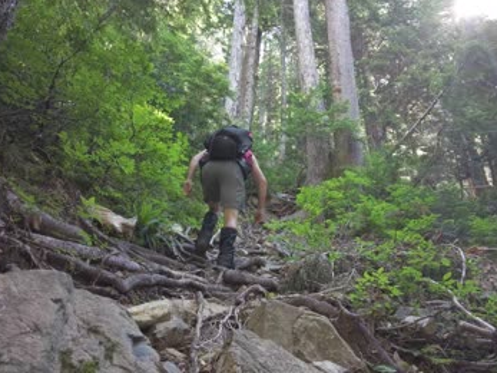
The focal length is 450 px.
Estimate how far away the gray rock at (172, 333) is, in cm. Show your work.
Opposite edges: (148, 333), (191, 333)
Actual size ≈ 26.1 cm
Size in the image = 191 - 148 = 43 px
Depth = focal length × actual size / size in the image = 450 × 26.1 / 43 = 273.1 cm
